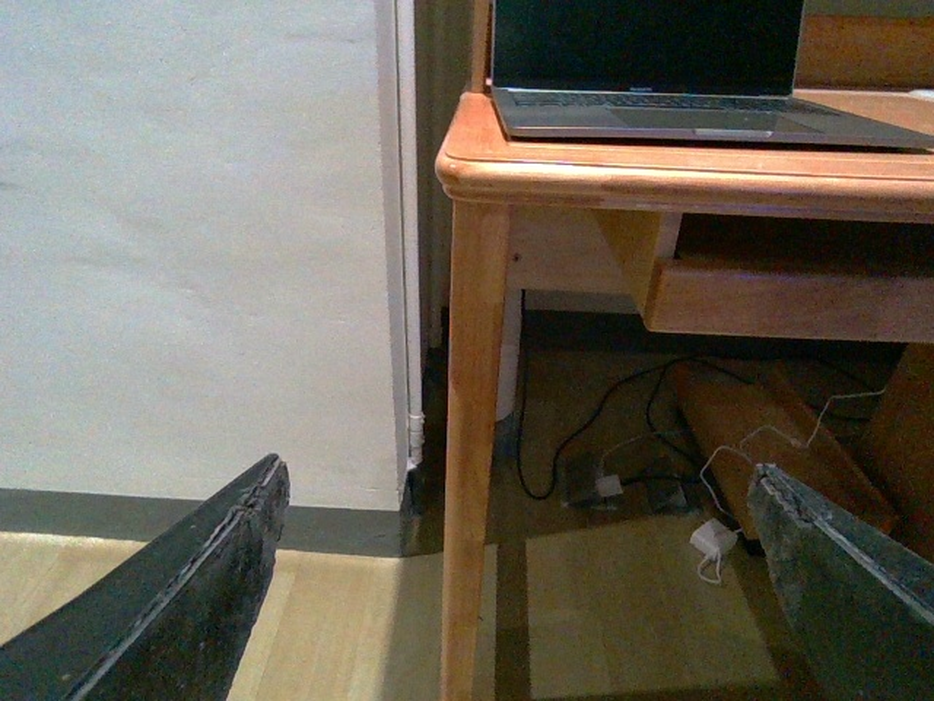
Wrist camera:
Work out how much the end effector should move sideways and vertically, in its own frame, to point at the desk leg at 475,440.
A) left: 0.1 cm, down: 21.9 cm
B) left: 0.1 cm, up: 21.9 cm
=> A) left: 0.1 cm, down: 21.9 cm
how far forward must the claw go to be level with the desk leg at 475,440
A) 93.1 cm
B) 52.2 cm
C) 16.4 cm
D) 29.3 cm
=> D) 29.3 cm
